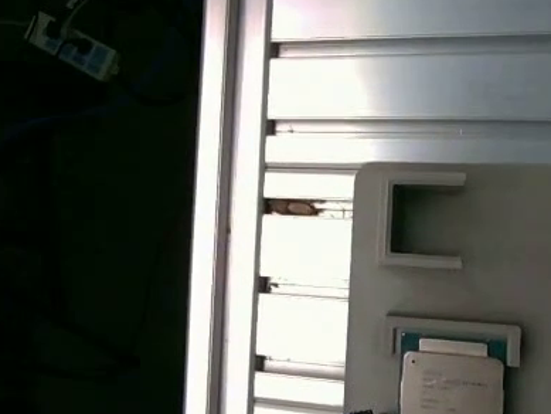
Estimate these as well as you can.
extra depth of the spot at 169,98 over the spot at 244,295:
89.3 cm
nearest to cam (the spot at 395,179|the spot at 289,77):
the spot at 395,179
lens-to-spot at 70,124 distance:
122.1 cm
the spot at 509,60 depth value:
26.3 cm
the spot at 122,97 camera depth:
119.9 cm
